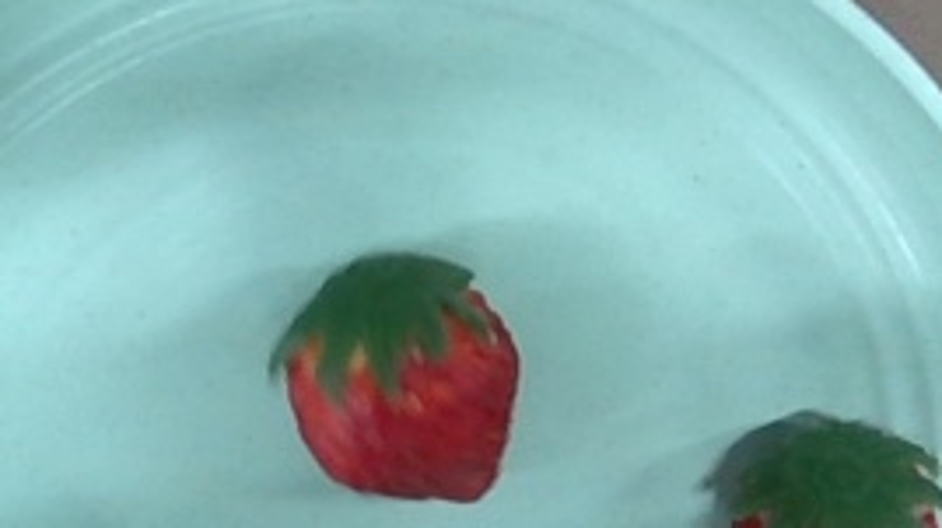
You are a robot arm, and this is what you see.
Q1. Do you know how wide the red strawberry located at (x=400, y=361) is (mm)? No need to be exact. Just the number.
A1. 30

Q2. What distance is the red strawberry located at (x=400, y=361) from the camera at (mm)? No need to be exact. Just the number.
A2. 174

